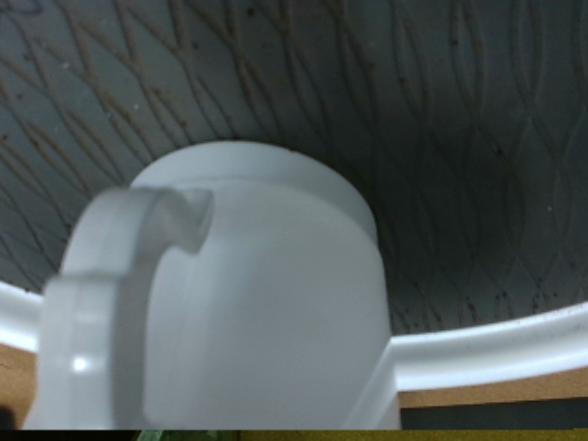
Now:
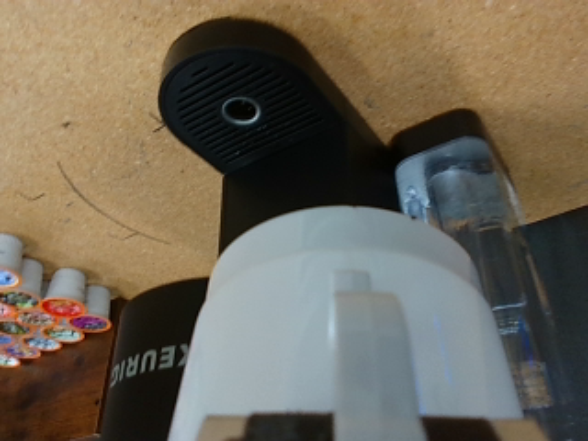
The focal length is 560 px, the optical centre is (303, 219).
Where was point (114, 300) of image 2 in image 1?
out of view
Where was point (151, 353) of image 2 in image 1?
out of view
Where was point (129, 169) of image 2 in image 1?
out of view
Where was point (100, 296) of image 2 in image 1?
out of view
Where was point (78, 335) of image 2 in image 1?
out of view
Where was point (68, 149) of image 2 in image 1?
out of view
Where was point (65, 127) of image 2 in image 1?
out of view
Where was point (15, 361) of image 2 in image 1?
out of view
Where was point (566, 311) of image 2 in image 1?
out of view
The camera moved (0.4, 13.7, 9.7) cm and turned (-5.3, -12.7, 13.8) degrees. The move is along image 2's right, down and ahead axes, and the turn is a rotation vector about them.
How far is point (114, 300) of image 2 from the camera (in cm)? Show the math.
Same point in image 1: out of view, so can't triangulate
Depth by eye ≈ 72.8 cm
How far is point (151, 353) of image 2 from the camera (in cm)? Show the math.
Same point in image 1: out of view, so can't triangulate
Depth by eye ≈ 25.6 cm
